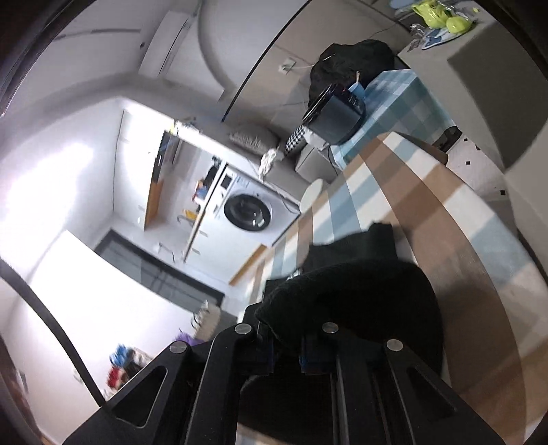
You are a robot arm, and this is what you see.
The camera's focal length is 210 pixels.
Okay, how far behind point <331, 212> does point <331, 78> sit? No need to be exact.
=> 35 in
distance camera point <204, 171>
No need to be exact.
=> 118 in
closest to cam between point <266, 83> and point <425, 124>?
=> point <425, 124>
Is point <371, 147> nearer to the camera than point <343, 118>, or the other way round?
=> point <371, 147>
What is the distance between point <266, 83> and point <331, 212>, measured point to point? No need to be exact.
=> 102 in
